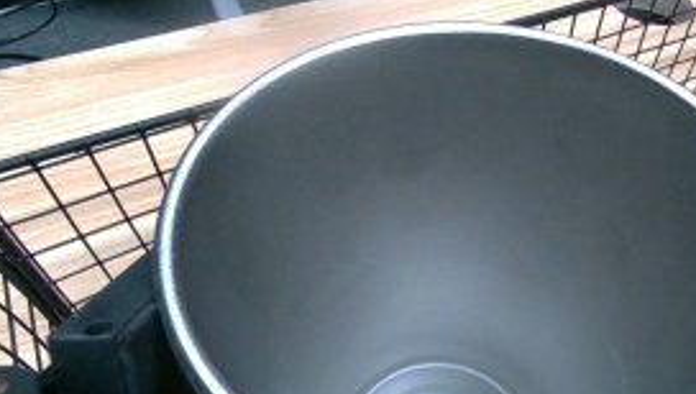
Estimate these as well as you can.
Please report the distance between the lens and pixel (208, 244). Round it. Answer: Around 3 inches.
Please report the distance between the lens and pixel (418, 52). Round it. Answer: Around 4 inches.
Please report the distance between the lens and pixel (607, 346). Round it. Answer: Around 4 inches.
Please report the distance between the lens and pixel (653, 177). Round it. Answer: Around 3 inches.
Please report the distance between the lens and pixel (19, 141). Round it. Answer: Around 10 inches.
